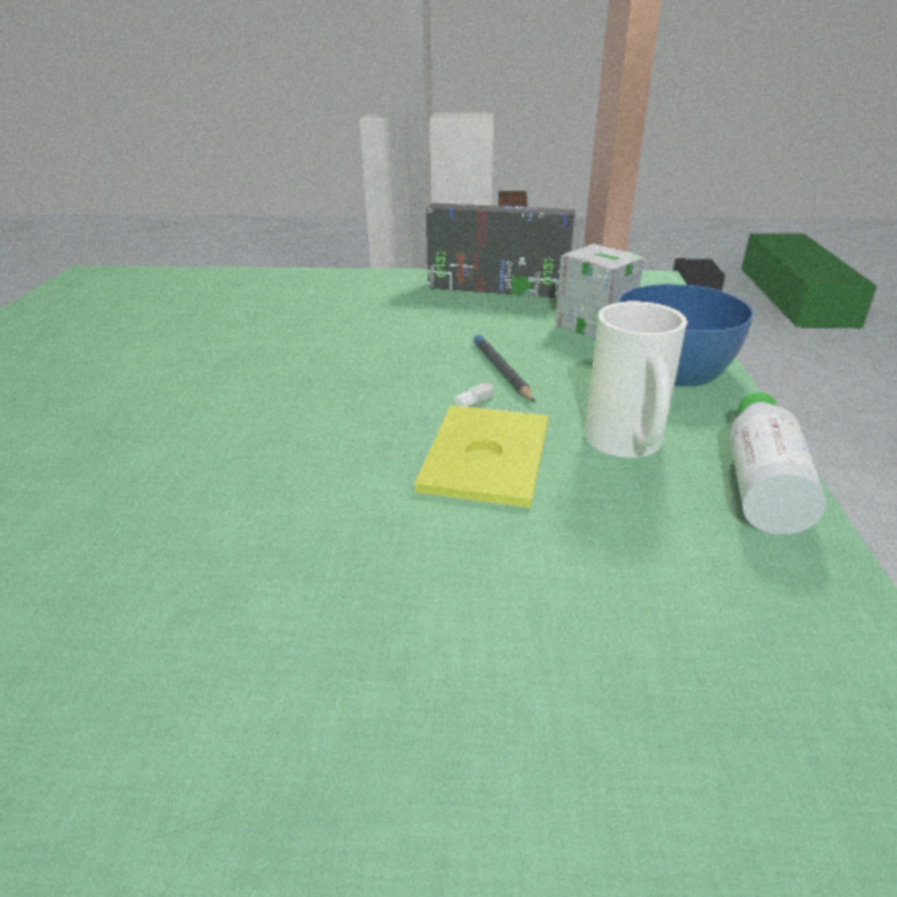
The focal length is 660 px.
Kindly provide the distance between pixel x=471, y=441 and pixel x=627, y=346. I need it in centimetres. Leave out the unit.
14.4
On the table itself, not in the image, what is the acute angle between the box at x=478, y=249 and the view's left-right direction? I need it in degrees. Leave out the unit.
13
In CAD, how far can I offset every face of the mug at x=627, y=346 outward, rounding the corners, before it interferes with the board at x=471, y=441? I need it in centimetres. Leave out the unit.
3.2
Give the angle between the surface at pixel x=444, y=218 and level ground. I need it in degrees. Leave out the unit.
89
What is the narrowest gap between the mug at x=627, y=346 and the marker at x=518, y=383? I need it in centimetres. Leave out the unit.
5.3
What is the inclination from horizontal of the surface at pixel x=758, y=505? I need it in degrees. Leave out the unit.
90
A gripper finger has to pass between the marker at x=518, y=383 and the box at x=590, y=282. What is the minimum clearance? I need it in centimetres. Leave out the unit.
9.9
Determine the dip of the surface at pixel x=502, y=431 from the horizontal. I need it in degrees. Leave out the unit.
0
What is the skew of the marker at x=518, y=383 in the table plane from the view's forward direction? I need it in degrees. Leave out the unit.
18
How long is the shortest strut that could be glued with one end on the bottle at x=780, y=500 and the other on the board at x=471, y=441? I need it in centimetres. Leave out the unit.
14.4
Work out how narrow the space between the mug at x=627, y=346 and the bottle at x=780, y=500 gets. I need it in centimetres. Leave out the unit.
4.9
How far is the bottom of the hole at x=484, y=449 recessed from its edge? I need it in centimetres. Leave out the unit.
0.6
